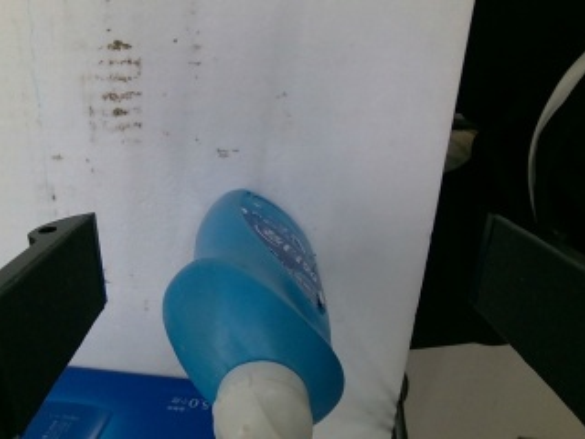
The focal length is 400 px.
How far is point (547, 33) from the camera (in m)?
0.35
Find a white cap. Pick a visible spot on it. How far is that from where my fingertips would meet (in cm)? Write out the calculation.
Where the fingertips would meet: at (286, 245), depth ≈ 11.4 cm
White cap: at (262, 403), depth ≈ 12.5 cm
Ahead = object depth - fingertip depth = 12.5 - 11.4 = 1.1 cm
Right of the fingertips ≈ -0.6 cm
Down from the fingertips ≈ 5.0 cm
Distance = √(ahead² + right² + down²) = √(1.1² + (-0.6)² + 5.0²) = 5.2 cm
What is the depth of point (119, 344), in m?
0.34
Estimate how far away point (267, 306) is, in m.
0.15
